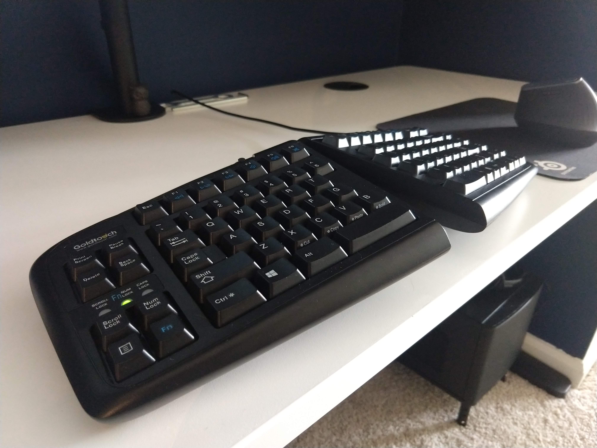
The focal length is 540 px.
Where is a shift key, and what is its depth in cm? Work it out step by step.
Position in the image: (220, 275)
Edges: (189, 291), (252, 260)
Size in pixels = √((252 - 189)² + (291 - 260)²) = 70 px
Actual size ≈ 3.3 cm
Depth = focal length × actual size / size in pixels = 540 × 3.3 / 70 = 25.5 cm
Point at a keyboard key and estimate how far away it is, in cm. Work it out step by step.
Position in the image: (372, 227)
Edges: (338, 242), (410, 211)
Size in pixels = √((410 - 338)² + (242 - 211)²) = 78 px
Actual size ≈ 4.2 cm
Depth = focal length × actual size / size in pixels = 540 × 4.2 / 78 = 29.1 cm
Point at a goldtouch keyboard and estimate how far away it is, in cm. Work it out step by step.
Position in the image: (221, 272)
Edges: (51, 335), (403, 203)
Size in pixels = √((403 - 51)² + (335 - 203)²) = 376 px
Actual size ≈ 18.2 cm
Depth = focal length × actual size / size in pixels = 540 × 18.2 / 376 = 26.1 cm
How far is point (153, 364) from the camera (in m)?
0.22
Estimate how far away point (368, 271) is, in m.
0.27
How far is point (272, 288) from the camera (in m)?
0.25
